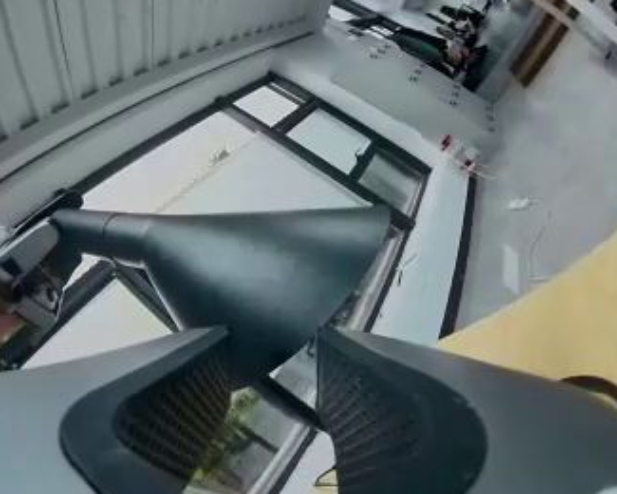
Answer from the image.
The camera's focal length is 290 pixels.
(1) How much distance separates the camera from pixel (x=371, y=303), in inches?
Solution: 80.0 in
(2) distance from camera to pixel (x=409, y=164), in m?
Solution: 2.926 m
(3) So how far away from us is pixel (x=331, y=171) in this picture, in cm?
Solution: 241.4 cm
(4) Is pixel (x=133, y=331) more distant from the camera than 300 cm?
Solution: nope
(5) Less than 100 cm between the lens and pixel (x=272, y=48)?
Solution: nope
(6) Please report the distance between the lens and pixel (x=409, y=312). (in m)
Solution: 1.700 m
